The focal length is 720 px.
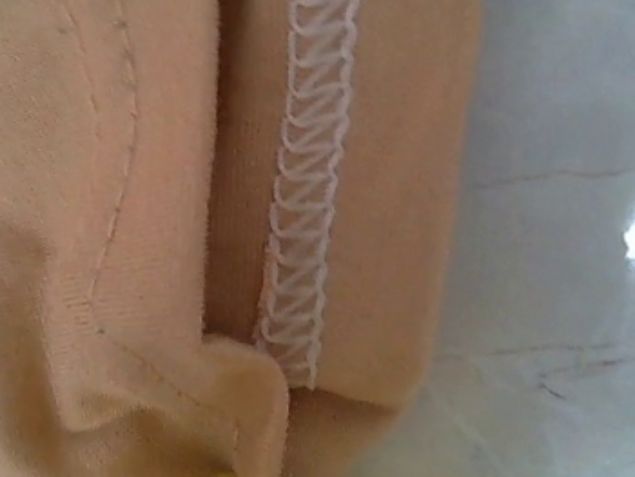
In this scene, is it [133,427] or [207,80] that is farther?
[133,427]

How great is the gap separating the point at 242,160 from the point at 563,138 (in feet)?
0.101

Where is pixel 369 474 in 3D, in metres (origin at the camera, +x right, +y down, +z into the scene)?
(0.006, 0.030, 0.090)

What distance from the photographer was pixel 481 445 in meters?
0.086

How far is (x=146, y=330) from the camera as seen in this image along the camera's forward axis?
77 mm

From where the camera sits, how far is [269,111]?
69 mm

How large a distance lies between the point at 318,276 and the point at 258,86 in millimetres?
21

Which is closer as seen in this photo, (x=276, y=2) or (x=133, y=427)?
(x=276, y=2)

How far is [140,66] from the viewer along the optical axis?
0.222 ft

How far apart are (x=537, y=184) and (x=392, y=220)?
14 mm

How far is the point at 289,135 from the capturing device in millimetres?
70

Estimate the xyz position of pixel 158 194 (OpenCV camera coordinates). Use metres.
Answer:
(-0.016, -0.004, 0.071)

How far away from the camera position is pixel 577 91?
0.068 m

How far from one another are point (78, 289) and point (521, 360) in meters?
0.050

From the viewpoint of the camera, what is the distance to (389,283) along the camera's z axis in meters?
0.076

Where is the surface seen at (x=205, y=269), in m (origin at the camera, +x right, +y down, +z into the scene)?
(-0.012, 0.003, 0.077)

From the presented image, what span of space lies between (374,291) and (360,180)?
1.2cm

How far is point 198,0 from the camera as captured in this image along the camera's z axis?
6.4cm

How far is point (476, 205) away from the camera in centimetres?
7.3

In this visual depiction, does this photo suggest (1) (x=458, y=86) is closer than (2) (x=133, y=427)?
Yes
